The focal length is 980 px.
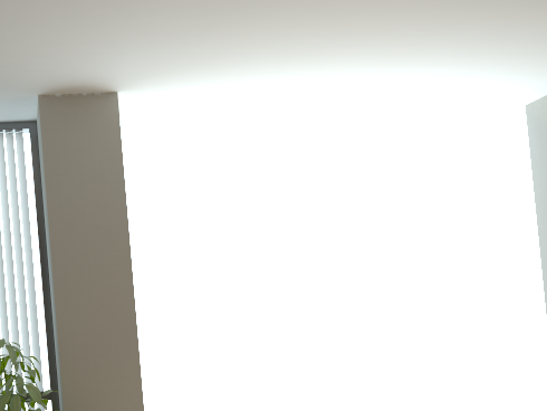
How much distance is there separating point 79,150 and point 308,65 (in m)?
1.83

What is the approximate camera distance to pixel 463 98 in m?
9.10

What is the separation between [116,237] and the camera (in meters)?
7.43

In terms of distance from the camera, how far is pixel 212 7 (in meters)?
5.90

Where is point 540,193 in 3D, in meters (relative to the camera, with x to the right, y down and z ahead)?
(2.50, -0.10, 9.46)

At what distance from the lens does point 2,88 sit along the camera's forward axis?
7.17 m

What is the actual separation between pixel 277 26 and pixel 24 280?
3240mm

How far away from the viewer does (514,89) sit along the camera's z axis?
895 centimetres

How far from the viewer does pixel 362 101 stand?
28.8 ft

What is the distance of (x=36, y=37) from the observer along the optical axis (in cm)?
610

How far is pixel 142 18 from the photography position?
19.6 feet

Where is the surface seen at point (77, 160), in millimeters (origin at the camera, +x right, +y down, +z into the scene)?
(-1486, -341, 7443)

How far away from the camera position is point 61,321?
7236 millimetres

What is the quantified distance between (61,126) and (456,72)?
3.15 m

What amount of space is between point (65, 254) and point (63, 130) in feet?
3.09

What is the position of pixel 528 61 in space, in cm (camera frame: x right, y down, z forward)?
(199, -111, 800)
